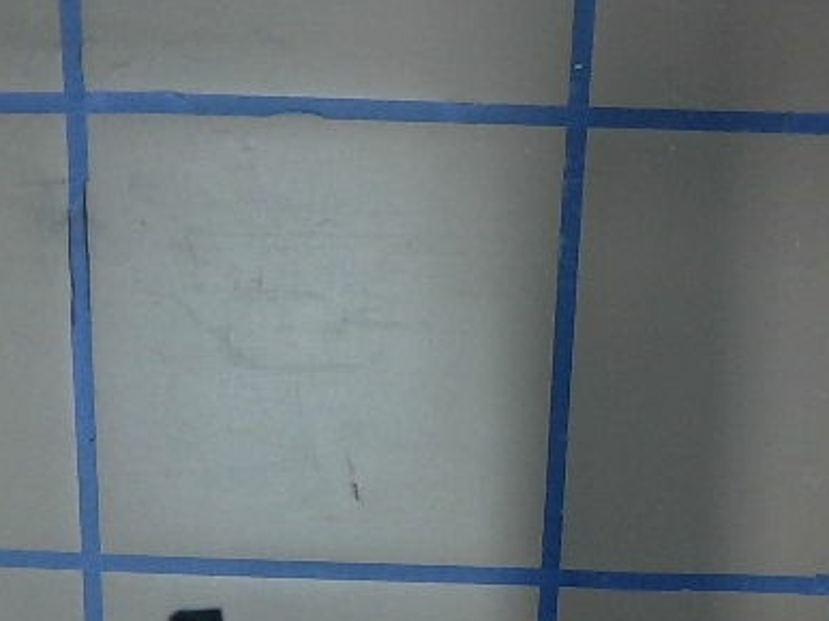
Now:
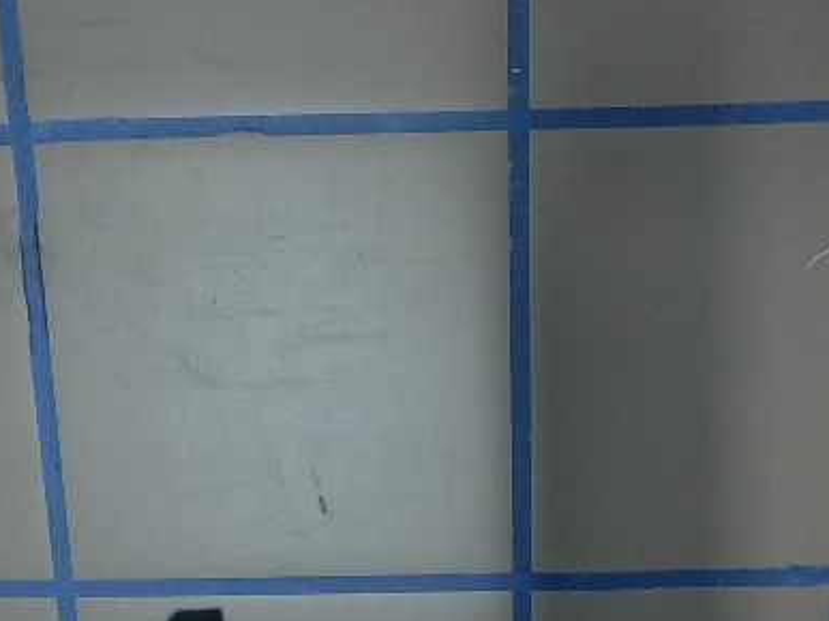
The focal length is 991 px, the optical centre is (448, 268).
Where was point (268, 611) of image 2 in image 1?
[293, 594]
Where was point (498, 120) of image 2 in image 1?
[556, 116]
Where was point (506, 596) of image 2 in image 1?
[532, 591]
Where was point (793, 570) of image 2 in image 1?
[819, 579]
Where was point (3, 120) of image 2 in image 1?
[58, 88]
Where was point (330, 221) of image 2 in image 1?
[382, 208]
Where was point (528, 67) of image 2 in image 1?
[590, 64]
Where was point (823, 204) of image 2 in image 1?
out of view
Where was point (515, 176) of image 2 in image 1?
[569, 173]
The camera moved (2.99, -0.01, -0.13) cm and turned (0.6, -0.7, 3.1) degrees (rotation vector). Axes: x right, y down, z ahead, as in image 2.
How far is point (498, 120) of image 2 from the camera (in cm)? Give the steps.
Same point in image 1: (556, 116)
Lens distortion: small
Without the rotation = (556, 116) rotated by (-0.6, 0.7, -3.1) degrees = (560, 120)
Parallax in x = 560 - 498 = 62 px
Pixels from centre = 560 - 448 = 112 px
Depth = (focal length * move right - pixels from centre * move ahead) / parallax = (991 * 2.99 - 112 * (-0.13)) / 62 = (2963.09 - (-14.56)) / 62 = 2977.65 / 62 = 48.0 cm
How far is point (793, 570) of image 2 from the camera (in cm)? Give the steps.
Same point in image 1: (819, 579)
Lens distortion: small
Without the rotation = (819, 579) rotated by (-0.6, 0.7, -3.1) degrees = (851, 571)
Parallax in x = 851 - 793 = 58 px
Pixels from centre = 851 - 448 = 403 px
Depth = (focal length * move right - pixels from centre * move ahead) / parallax = (991 * 2.99 - 403 * (-0.13)) / 58 = (2963.09 - (-52.39)) / 58 = 3015.48 / 58 = 52.0 cm
